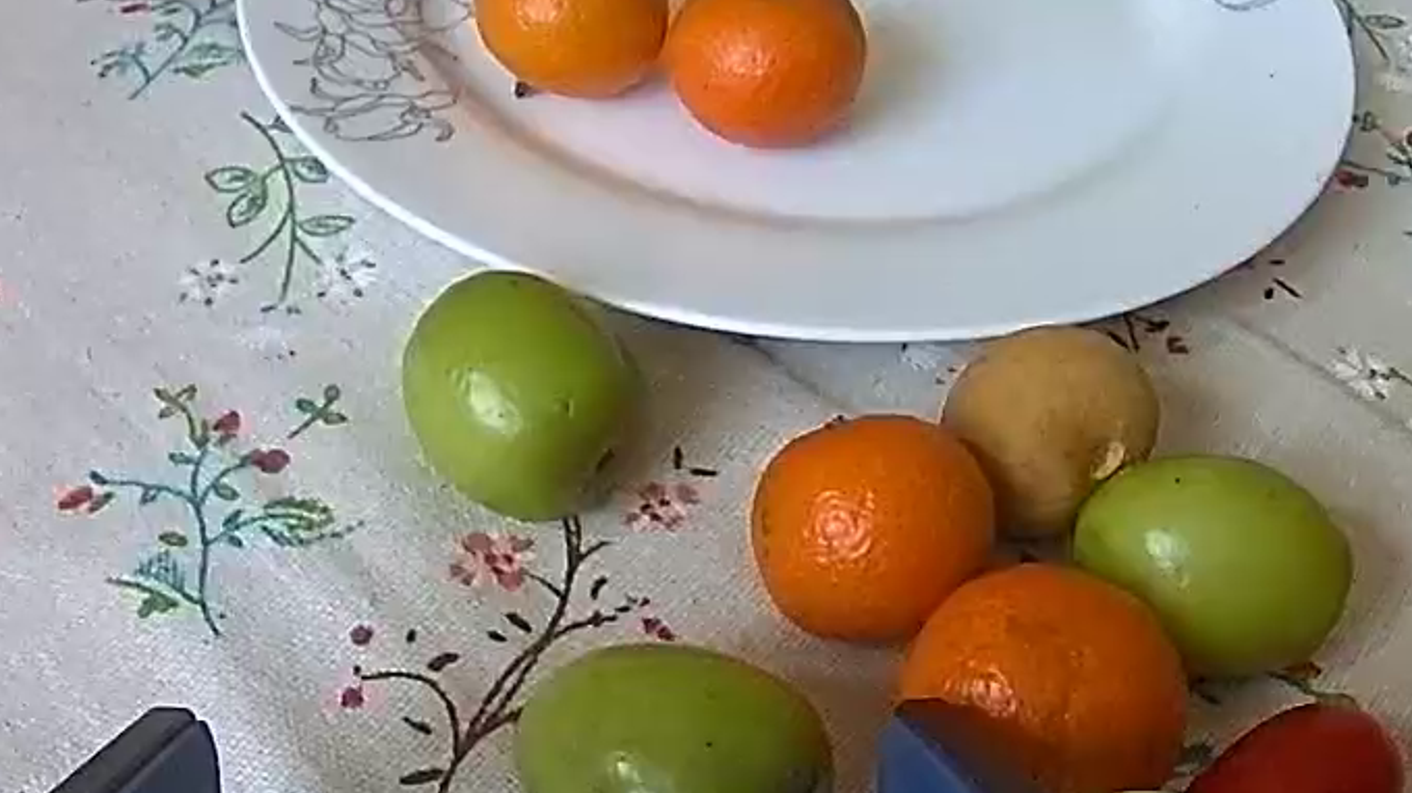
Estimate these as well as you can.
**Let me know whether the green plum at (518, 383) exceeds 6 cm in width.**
No

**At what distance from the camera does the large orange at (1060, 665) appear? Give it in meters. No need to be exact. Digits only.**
0.16

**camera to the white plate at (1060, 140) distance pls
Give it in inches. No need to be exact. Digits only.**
10

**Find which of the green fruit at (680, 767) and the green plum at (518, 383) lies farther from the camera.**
green plum

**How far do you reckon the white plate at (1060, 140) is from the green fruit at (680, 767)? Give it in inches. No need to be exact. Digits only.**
6

